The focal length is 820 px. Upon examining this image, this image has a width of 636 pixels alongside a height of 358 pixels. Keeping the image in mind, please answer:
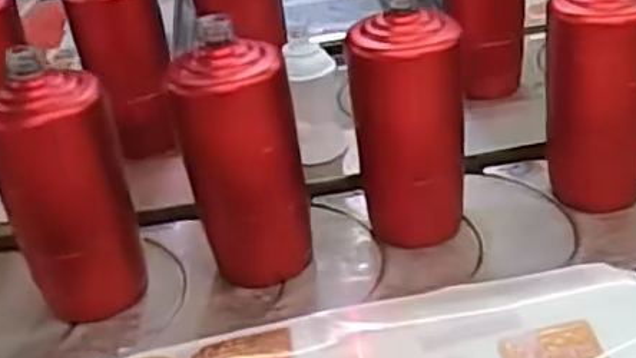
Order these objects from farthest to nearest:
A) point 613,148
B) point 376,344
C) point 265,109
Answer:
point 613,148 → point 265,109 → point 376,344

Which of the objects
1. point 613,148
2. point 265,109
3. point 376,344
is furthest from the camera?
point 613,148

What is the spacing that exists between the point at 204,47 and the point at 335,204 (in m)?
0.205

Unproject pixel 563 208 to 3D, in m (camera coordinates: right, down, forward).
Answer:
(0.199, 0.024, 0.650)

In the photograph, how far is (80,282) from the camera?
0.601 meters

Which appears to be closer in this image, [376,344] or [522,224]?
[376,344]

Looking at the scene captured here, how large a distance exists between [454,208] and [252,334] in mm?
213

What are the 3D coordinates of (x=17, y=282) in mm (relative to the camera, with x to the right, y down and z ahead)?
(-232, 80, 660)

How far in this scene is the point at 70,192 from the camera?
1.873 ft

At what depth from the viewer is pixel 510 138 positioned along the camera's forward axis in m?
0.700

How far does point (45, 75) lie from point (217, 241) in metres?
0.163

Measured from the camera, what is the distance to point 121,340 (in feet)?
1.921

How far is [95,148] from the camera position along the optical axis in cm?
57.2

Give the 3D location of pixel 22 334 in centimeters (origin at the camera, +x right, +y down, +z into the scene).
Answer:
(-21.1, 11.1, 60.9)

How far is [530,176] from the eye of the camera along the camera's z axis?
69.6 cm

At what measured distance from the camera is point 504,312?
19.48 inches

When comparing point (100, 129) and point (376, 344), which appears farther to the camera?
point (100, 129)

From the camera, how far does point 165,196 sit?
29.46 inches

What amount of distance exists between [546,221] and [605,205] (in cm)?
4.8

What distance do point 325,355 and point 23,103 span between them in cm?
25.0

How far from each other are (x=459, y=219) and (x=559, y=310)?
0.562 ft

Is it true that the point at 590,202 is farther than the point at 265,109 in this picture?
Yes

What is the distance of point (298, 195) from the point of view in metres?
0.604
